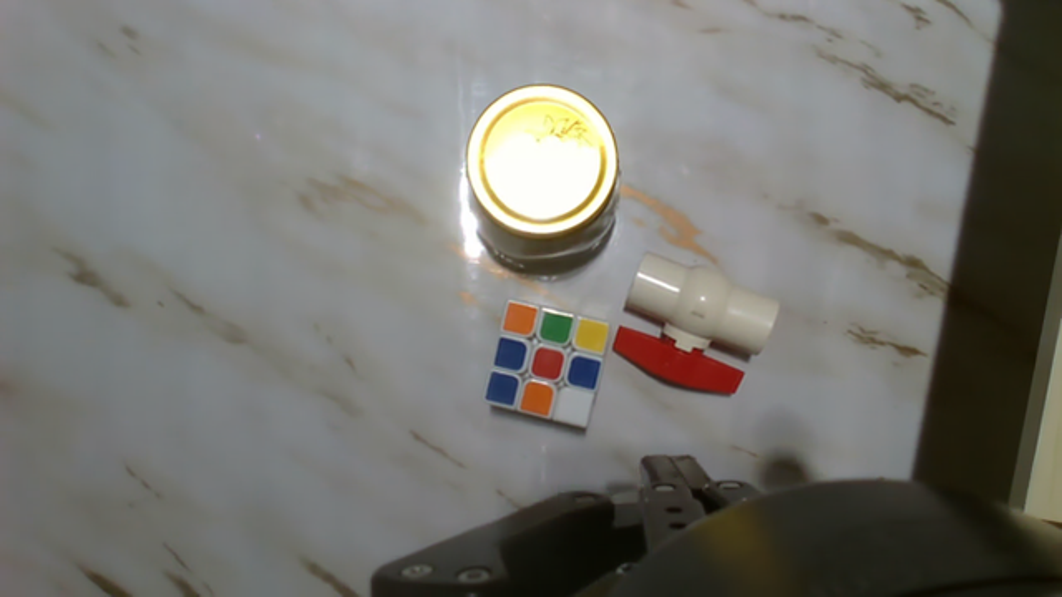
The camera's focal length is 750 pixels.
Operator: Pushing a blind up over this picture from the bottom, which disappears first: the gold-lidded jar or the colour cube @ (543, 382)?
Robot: The colour cube
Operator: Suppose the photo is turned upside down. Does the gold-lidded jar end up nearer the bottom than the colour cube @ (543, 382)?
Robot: Yes
